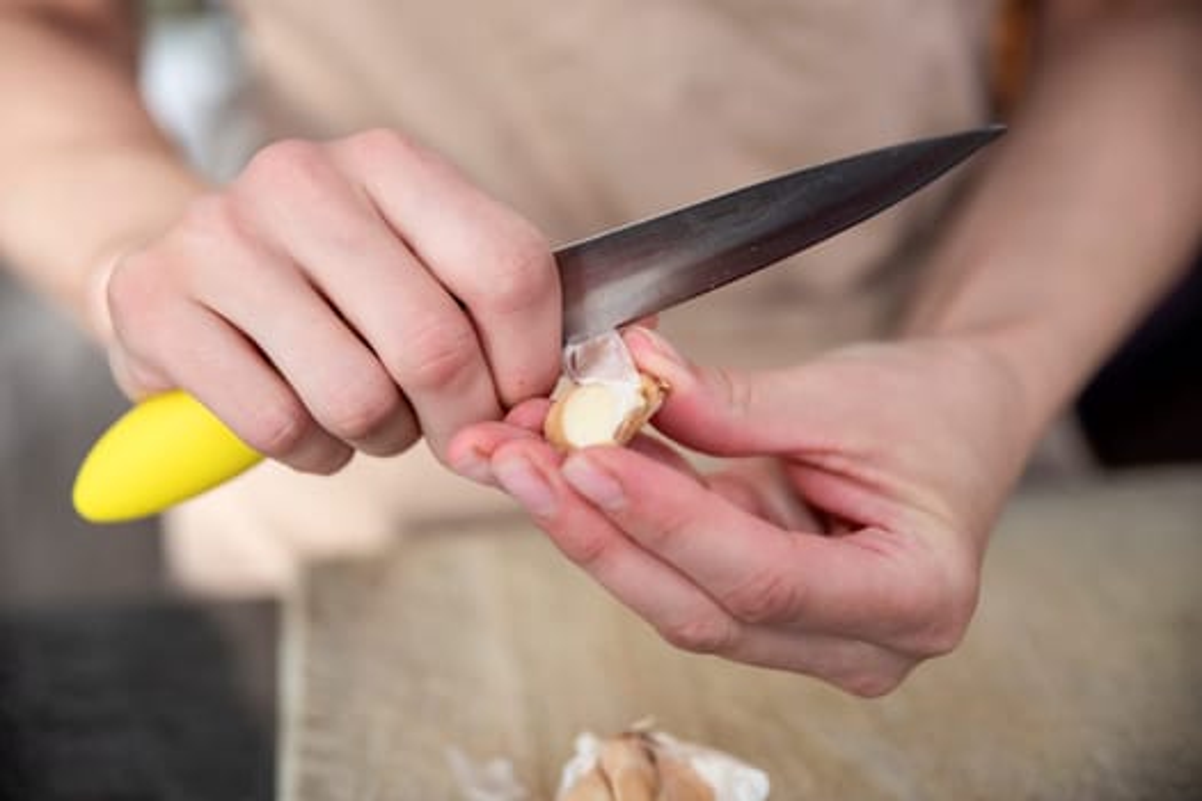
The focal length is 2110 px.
Can you estimate how long the knife is?
A. 21.8 centimetres
B. 11.1 centimetres
Answer:
A. 21.8 centimetres
Calculate the distance from the knife at <589, 284> to the peeled garlic clove at <603, 413>.
A. 3.3 centimetres
B. 1.7 centimetres
Answer:
A. 3.3 centimetres
Give an estimate of the overall length of the peeled garlic clove at <603, 413>.
A. 5.1 centimetres
B. 2.7 centimetres
C. 9.9 centimetres
D. 1.4 centimetres
Answer:
B. 2.7 centimetres
